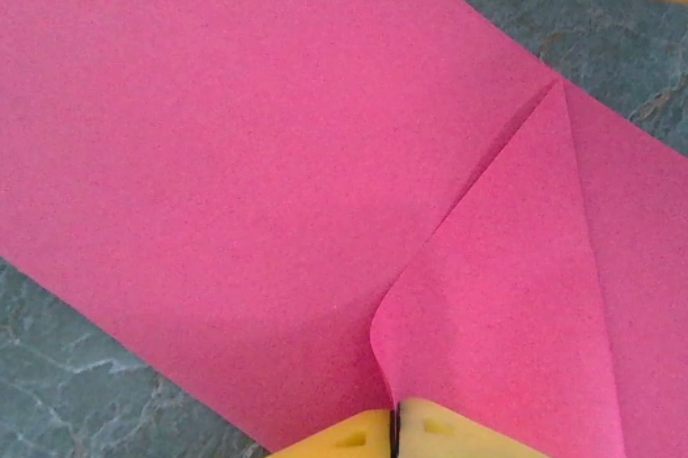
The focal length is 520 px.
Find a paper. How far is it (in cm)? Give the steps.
Position in the image: (242, 121)
Edges: (263, 442), (528, 54)
Span in the image = √((528 - 263)² + (442 - 54)²) = 470 px
Physical span ≈ 9.5 cm
Distance = focal length · physical span / span in the image = 520 · 9.5 / 470 = 10.5 cm
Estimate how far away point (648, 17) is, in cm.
12.0
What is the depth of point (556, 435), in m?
0.098
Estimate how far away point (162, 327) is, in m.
0.090
